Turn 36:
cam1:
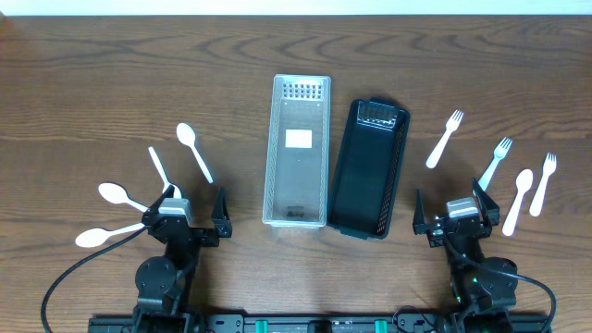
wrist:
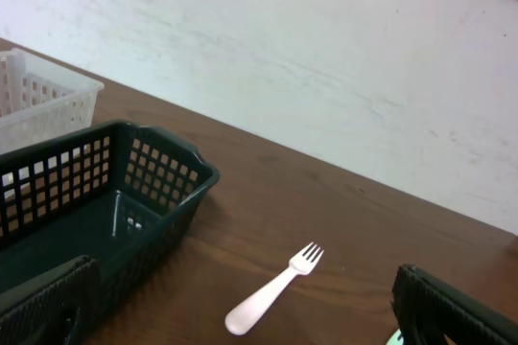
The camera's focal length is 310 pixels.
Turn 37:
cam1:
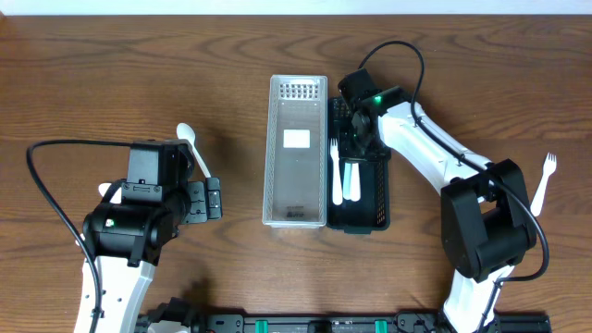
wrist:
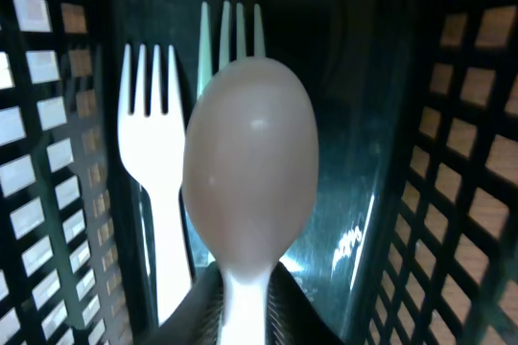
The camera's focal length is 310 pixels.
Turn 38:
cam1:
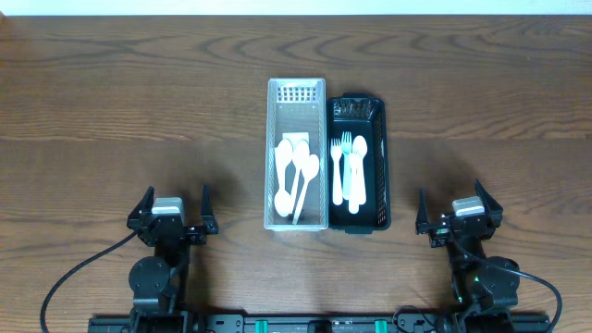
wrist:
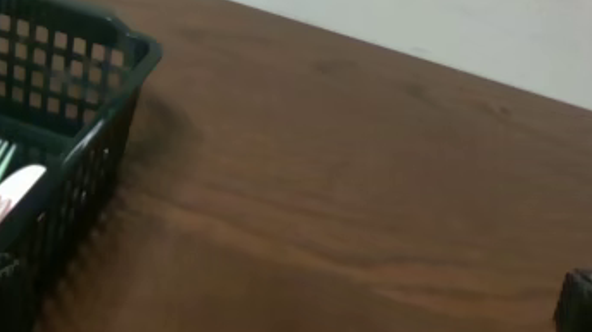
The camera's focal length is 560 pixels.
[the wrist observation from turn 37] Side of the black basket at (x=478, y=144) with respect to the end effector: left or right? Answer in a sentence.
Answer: I'm going with right.
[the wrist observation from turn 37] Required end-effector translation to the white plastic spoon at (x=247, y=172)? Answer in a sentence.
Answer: Head 0.1 cm to the right, 3.7 cm up and 0.2 cm forward.
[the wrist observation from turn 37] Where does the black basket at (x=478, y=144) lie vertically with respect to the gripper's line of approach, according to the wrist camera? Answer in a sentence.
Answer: Moving 4.7 cm up aligns it.
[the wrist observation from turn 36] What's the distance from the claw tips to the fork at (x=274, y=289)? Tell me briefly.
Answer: About 23.9 cm straight-line.
